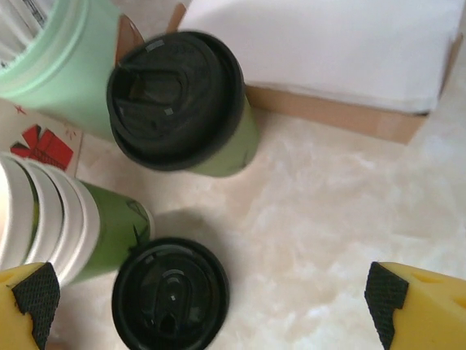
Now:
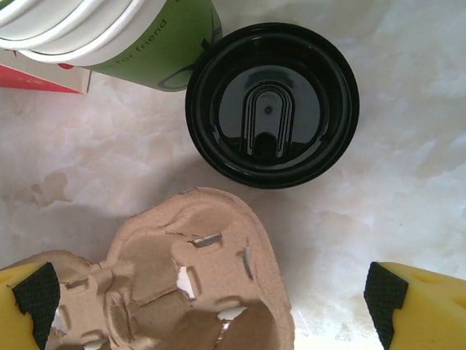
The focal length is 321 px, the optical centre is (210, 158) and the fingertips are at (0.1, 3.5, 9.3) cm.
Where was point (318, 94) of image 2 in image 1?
[206, 285]
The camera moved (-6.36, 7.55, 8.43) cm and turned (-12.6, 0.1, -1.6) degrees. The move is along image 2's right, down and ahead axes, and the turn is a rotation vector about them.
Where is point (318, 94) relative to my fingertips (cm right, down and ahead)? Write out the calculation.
Same point in image 1: (206, 285)
Lens distortion: small
Without the rotation = (206, 285) rotated by (12.6, -0.1, 1.6) degrees = (203, 209)
Parallax in x = 203 − 318 = -115 px
Pixels from centre = 203 − 210 = -7 px
Depth = (focal length × move right − pixels from centre × move ahead) / parallax = (321 × (-6.36) − (-7) × 8.43) / (-115) = (-2041.56 − (-59.01)) / (-115) = -1982.55 / (-115) = 17.2 cm
Right of the camera = (x − centre x) × depth / focal length = (318 − 210) × 17.2 / 321 = 5.8 cm
Down from the camera = (y − centre y) × depth / focal length = (94 − 158) × 17.2 / 321 = -3.4 cm
Offset = (right, down, depth) − fingertips = (5.8, -3.4, 17.2) − (0.1, 3.5, 9.3) = (5.7, -6.9, 7.9) cm
Between the fingers? no
